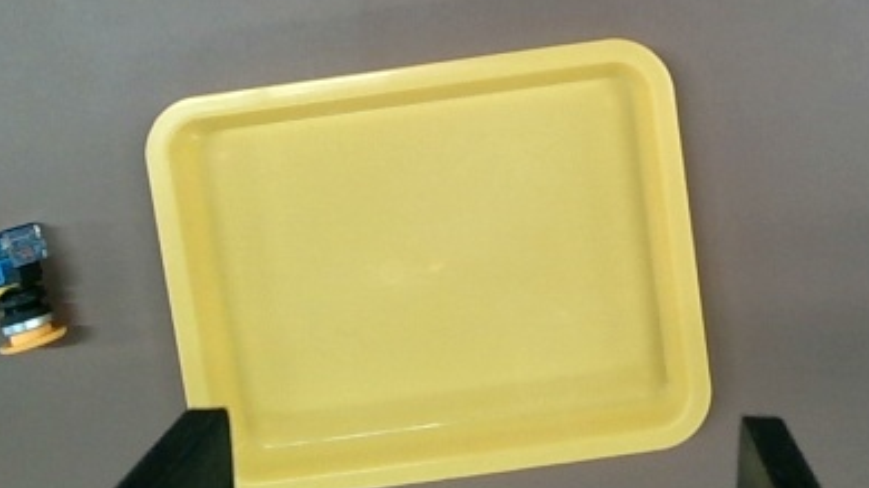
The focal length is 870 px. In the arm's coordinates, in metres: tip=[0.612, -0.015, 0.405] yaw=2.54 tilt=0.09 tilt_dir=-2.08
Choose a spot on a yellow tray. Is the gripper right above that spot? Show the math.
Yellow tray: pixel (431, 259)
Spot straight below the gripper: (535, 195)
Error right in the image ≈ -0.070 m
Error up in the image ≈ -0.042 m
Image right, in the arm's axes = (cos(yaw), sin(yaw)) = (cos(2.54), sin(2.54)) = (-0.824, 0.566)
Image up, in the arm's axes = (-sin(yaw), cos(yaw)) = (-0.566, -0.824)
Move = error right × image right + error up × image up = -0.070 × (-0.824, 0.566) + (-0.042) × (-0.566, -0.824) = (0.081, -0.005) m
Target = tip + move = (0.612, -0.015) + (0.081, -0.005) = (0.693, -0.020) m
Length of the move = √(0.081² + (-0.005)²) = 0.081 m
Lined up (within 0.02 m)? 0.081 ≥ 0.02, so no
